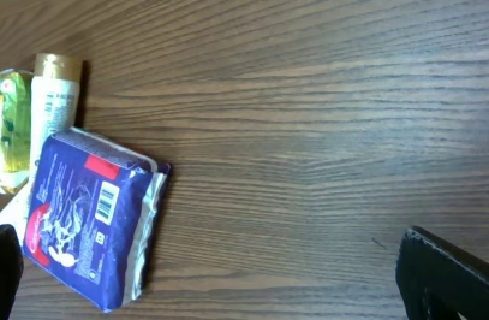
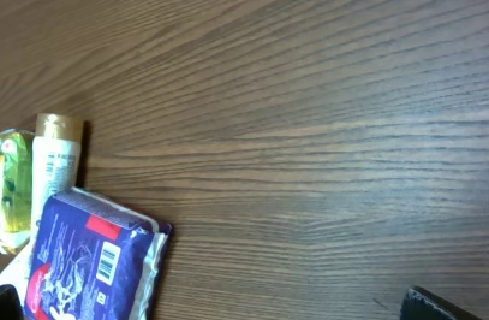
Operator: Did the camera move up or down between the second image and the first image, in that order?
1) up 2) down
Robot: 2)
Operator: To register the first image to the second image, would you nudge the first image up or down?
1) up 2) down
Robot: 2)
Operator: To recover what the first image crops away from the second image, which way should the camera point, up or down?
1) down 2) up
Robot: 2)
